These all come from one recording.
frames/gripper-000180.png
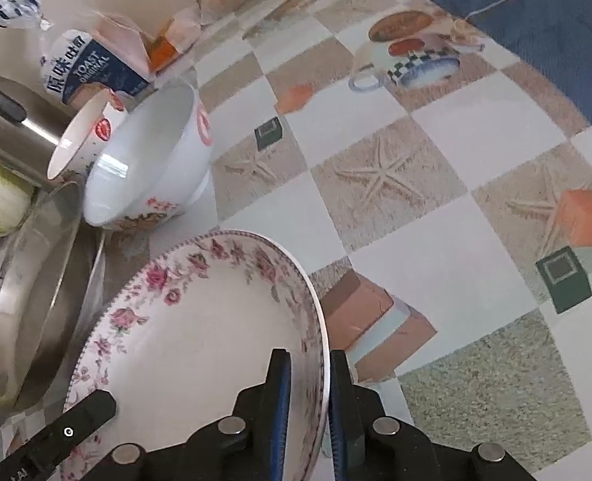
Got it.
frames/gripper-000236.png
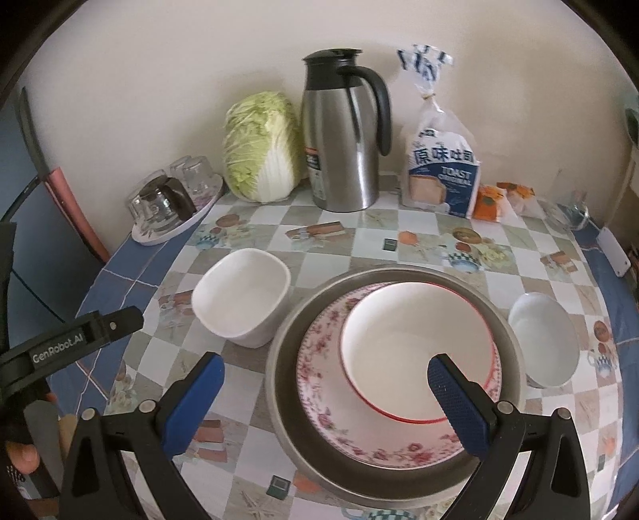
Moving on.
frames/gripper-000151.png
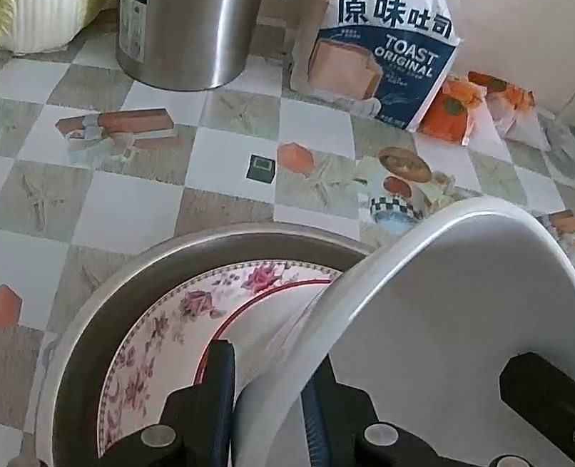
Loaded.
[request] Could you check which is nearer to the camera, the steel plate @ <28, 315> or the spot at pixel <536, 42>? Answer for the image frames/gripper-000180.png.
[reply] spot at pixel <536, 42>
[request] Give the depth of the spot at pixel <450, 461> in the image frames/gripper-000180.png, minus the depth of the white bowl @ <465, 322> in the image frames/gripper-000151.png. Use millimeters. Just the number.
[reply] -73
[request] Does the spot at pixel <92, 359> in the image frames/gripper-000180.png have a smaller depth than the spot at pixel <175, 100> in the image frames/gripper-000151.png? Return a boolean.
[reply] True
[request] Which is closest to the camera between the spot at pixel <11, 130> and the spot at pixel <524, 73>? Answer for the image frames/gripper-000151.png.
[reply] spot at pixel <11, 130>
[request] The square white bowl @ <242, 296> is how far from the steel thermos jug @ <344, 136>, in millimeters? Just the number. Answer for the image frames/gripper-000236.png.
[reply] 279
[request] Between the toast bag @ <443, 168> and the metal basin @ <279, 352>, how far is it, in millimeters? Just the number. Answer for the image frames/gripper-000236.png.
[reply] 344
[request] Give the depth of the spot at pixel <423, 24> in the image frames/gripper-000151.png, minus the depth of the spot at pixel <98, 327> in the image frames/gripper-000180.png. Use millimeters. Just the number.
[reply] 124
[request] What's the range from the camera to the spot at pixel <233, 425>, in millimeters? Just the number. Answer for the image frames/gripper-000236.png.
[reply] 223
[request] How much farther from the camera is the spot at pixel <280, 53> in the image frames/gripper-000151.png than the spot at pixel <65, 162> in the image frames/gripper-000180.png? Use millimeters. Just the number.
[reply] 113
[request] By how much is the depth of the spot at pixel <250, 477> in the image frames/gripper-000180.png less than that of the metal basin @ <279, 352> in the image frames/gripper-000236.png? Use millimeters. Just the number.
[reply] 145
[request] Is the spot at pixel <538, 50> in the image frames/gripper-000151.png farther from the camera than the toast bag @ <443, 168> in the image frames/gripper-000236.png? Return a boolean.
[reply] True
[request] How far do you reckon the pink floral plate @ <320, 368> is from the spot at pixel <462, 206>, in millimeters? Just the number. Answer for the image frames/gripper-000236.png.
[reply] 349
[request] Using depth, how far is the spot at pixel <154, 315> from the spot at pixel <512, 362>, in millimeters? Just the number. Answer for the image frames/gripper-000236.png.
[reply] 478
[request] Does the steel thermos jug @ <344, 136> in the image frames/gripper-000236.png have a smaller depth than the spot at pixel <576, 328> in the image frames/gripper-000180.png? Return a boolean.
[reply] False
